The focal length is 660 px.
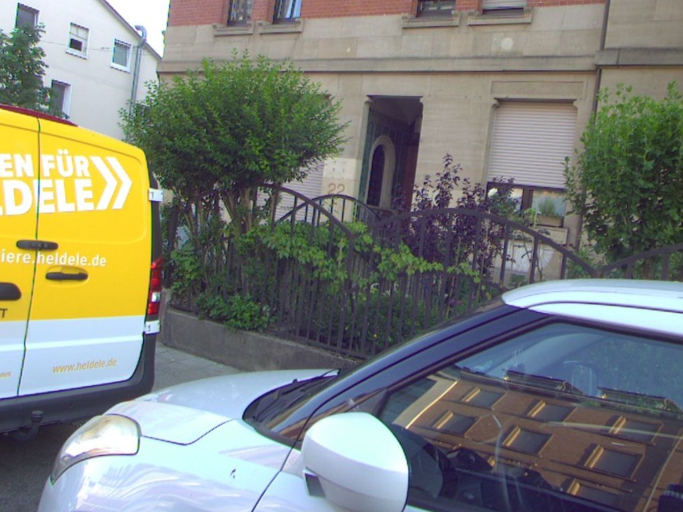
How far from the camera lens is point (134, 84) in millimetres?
36463

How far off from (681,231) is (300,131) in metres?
3.31

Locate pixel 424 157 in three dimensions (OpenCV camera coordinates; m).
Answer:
(1.52, -1.73, 11.99)

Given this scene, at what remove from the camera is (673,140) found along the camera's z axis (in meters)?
4.24

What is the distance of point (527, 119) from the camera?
11.2m

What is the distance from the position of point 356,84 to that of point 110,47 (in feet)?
87.7

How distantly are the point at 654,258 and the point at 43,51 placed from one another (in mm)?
33884

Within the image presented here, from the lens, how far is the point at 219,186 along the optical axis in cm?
636

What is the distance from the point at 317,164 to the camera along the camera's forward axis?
683cm

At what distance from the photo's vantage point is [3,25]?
30.8 meters

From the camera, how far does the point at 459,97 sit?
11.6 metres

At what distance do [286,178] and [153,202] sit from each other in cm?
223

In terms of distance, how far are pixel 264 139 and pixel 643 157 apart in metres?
3.14

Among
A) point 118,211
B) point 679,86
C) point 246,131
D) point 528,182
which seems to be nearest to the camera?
point 118,211

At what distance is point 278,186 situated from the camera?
20.7 ft

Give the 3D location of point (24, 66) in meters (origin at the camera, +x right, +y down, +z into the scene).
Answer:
(-12.52, -7.28, 26.80)

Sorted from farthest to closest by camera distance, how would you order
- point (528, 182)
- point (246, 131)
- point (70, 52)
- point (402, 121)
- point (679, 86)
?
point (70, 52) → point (402, 121) → point (528, 182) → point (246, 131) → point (679, 86)

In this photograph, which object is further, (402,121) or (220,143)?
(402,121)

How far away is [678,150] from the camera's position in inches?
169

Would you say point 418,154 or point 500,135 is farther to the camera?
point 418,154

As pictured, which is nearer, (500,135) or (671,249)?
(671,249)

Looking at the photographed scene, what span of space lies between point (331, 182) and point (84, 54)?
2634cm

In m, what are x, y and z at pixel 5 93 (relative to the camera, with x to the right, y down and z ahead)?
(-13.11, -6.14, 26.54)
